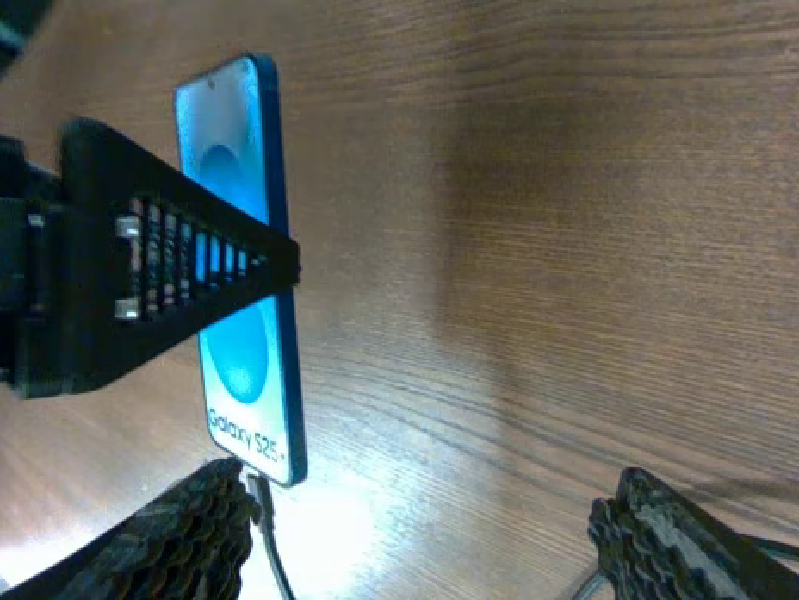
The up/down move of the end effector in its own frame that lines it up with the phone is 4.8 centimeters up.
